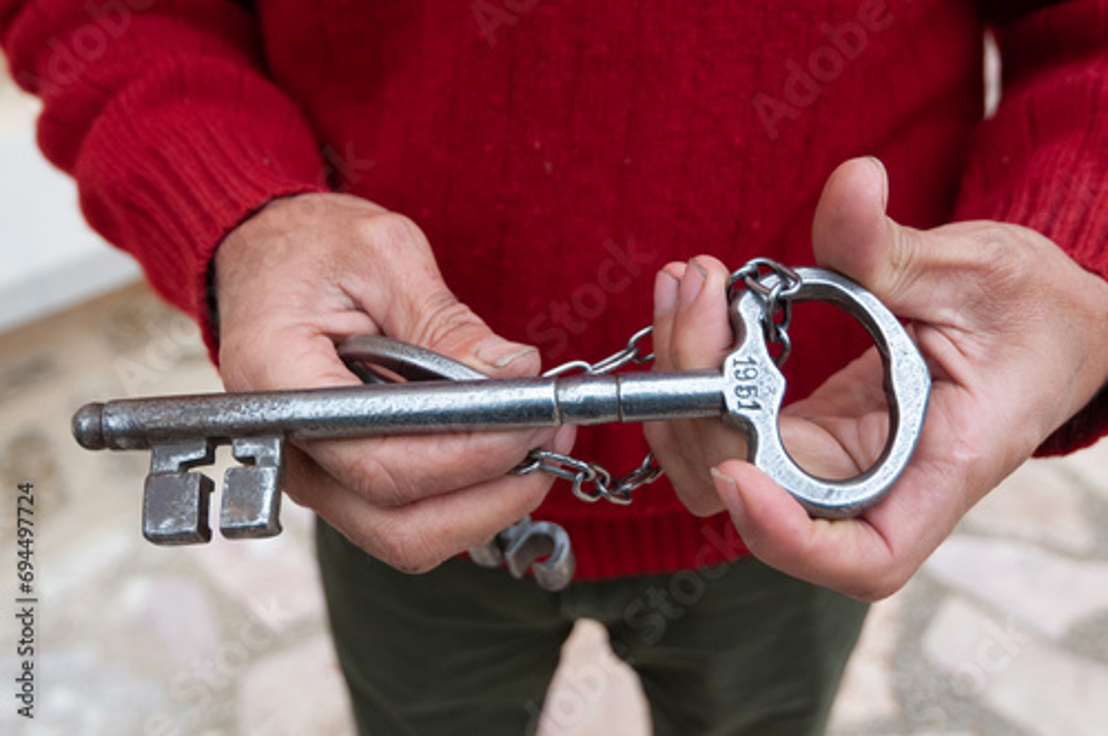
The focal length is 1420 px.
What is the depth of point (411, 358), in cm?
43.2
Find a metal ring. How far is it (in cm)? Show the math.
Location: (772, 395)
Edges: (796, 271), (860, 510)
Size in the image = √((860 − 796)² + (510 − 271)²) = 247 px
Actual size ≈ 7.3 cm
Depth = focal length × actual size / size in the image = 1420 × 7.3 / 247 = 42.0 cm
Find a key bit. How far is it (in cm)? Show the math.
Location: (178, 495)
Edges: (169, 544), (185, 442)
Size in the image = √((185 − 169)² + (544 − 442)²) = 103 px
Actual size ≈ 3.0 cm
Depth = focal length × actual size / size in the image = 1420 × 3.0 / 103 = 41.4 cm
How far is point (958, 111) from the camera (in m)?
0.523
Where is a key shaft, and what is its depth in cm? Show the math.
Location: (402, 411)
Edges: (74, 424), (721, 393)
Size in the image = √((721 − 74)² + (424 − 393)²) = 648 px
Actual size ≈ 18.8 cm
Depth = focal length × actual size / size in the image = 1420 × 18.8 / 648 = 41.2 cm
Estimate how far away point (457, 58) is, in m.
0.469
